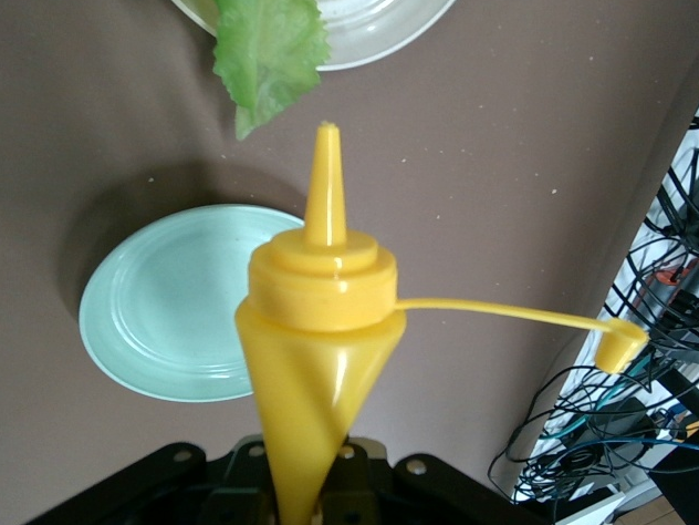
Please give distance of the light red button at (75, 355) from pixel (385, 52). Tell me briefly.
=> The camera can't see the light red button from here.
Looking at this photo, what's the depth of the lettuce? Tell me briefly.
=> The depth is 22 cm.
